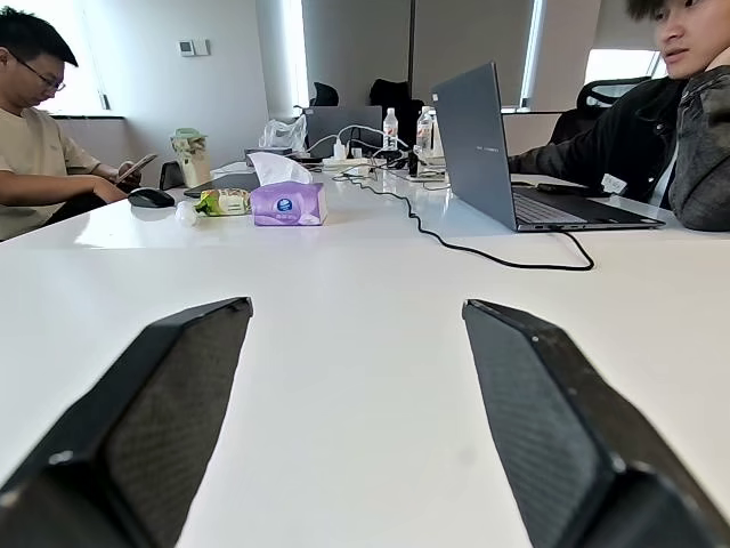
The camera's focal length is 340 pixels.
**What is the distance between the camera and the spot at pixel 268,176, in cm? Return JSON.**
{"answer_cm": 60.0}

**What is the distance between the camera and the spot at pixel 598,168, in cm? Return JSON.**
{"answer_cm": 84.8}

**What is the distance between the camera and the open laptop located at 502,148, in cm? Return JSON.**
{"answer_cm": 48.3}

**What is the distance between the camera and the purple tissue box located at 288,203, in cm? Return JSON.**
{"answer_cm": 57.7}

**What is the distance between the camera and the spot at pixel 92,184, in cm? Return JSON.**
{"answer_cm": 94.4}

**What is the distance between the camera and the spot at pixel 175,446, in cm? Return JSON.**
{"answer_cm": 6.3}

